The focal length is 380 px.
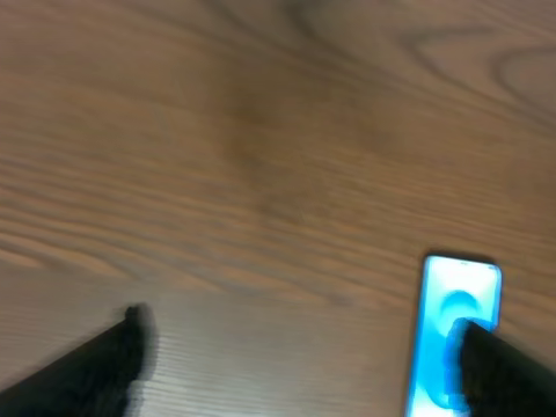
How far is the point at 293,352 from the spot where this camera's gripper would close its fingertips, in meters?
0.232

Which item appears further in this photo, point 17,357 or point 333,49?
point 333,49

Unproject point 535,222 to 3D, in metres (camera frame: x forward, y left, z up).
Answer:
(0.350, -0.251, -0.014)

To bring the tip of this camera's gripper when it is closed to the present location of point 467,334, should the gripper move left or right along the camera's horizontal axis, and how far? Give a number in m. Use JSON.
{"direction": "right", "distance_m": 0.040}

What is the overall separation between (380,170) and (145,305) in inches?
8.90

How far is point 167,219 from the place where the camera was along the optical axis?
306mm

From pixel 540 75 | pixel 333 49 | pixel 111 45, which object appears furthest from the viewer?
pixel 540 75

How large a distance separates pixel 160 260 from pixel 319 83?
0.659ft

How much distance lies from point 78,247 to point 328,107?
0.233m

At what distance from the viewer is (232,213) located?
313 millimetres

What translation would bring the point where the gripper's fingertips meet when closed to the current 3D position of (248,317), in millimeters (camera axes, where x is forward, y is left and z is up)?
(213, 28, -55)

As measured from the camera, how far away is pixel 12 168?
0.294 m

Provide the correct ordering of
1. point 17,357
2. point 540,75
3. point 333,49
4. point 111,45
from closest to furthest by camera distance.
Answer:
point 17,357, point 111,45, point 333,49, point 540,75

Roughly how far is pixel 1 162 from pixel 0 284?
91 millimetres

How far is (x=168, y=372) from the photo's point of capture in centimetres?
29.7

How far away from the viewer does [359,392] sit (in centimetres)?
31.5

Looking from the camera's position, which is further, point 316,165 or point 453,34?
point 453,34

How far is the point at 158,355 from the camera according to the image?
0.975ft

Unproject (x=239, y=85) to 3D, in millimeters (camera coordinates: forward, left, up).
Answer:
(322, 33, 105)

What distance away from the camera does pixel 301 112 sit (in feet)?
1.075

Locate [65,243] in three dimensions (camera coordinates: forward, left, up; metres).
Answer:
(0.295, 0.161, -0.027)

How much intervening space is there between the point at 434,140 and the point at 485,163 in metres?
0.057

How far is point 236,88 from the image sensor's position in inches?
12.67

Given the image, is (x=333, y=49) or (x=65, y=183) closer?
(x=65, y=183)

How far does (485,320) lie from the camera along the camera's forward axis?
32.6 cm

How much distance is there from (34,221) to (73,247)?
34mm

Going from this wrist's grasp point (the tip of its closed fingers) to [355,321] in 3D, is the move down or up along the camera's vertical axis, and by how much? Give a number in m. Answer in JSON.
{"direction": "down", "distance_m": 0.063}
